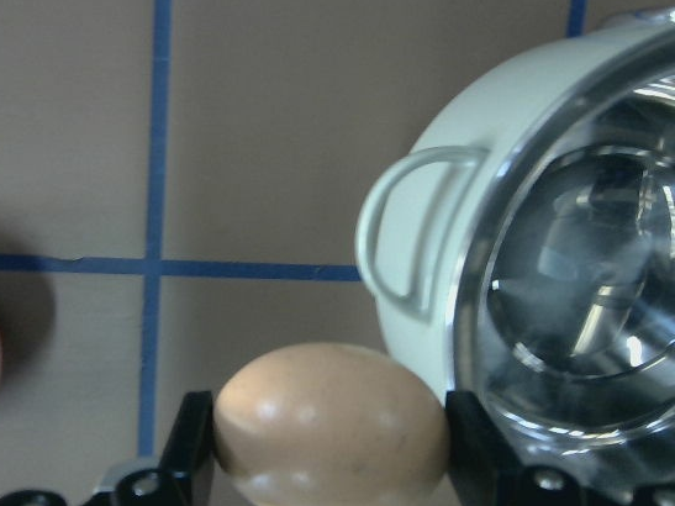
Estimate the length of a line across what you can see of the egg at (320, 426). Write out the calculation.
Real span: about 5.5 cm
Edges: (215, 426), (447, 426)
Apparent span = 447 - 215 = 232 px
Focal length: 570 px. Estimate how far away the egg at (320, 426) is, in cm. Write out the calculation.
Depth = focal length * real span / apparent span = 570 * 5.5 / 232 = 13.5 cm
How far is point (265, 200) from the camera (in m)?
0.335
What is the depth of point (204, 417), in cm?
13.9
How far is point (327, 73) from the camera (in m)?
0.326
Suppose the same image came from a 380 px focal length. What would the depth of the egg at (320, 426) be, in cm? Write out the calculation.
Depth = focal length * real span / apparent span = 380 * 5.5 / 232 = 9.0 cm
